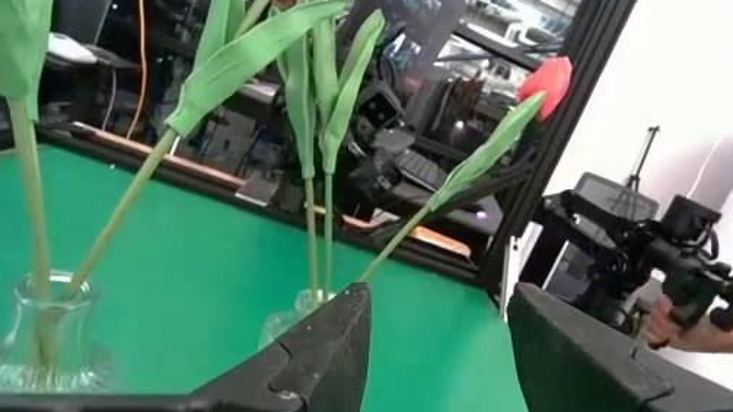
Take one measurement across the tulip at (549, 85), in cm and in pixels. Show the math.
True size ≈ 2.6 cm
Edges: (535, 72), (562, 98)
Apparent size = sqrt((562 - 535)^2 + (98 - 72)^2) = 37 px
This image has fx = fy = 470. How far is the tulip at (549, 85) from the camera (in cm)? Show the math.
Distance from the camera = focal length * true size / apparent size = 470 * 2.6 / 37 = 33.0 cm
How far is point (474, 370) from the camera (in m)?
0.55
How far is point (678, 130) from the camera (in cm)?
337.6
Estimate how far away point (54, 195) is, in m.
0.53
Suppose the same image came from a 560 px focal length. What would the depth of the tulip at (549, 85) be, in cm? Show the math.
Distance from the camera = focal length * true size / apparent size = 560 * 2.6 / 37 = 39.4 cm
